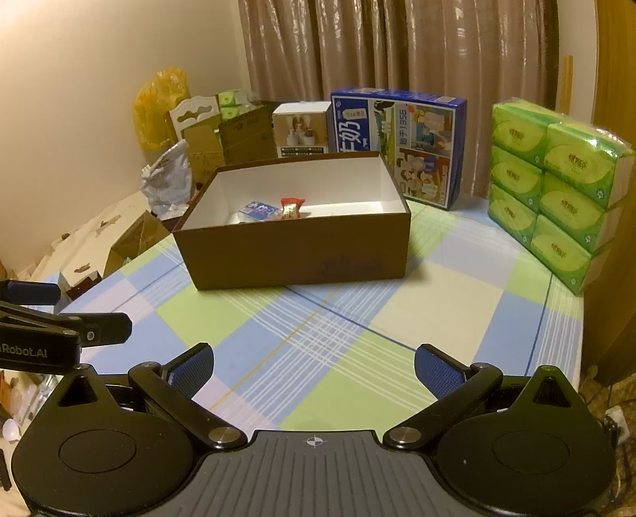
Is the point at [346, 16] out past 0.8 m from the camera? yes
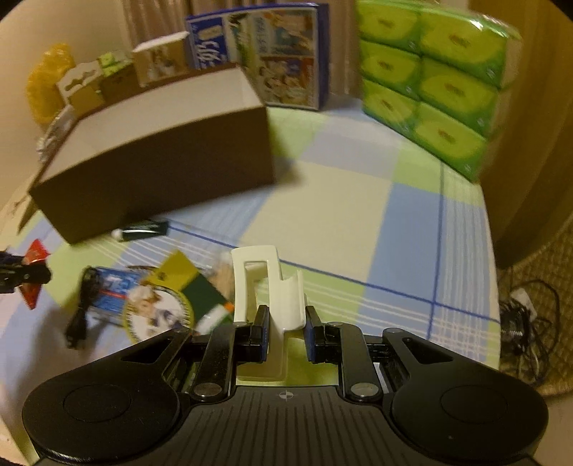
Is the point at [413, 358] out past 0.03 m from the camera? yes
